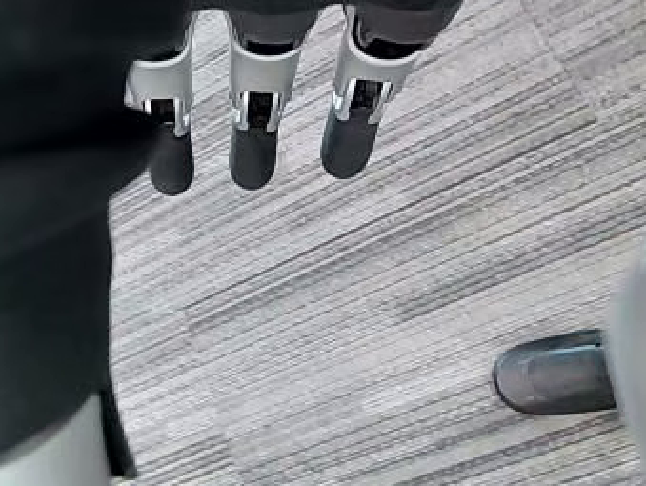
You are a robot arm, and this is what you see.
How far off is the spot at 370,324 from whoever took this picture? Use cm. Around 60.5 centimeters.
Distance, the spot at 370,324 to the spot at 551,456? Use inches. Best guess: 7.4 inches.
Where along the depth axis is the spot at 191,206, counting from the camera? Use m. The spot at 191,206 sits about 0.663 meters away.
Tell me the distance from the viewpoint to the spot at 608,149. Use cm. The depth is 58.1 centimeters.
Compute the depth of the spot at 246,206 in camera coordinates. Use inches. That's 25.5 inches.
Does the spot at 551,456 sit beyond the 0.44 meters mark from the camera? Yes.
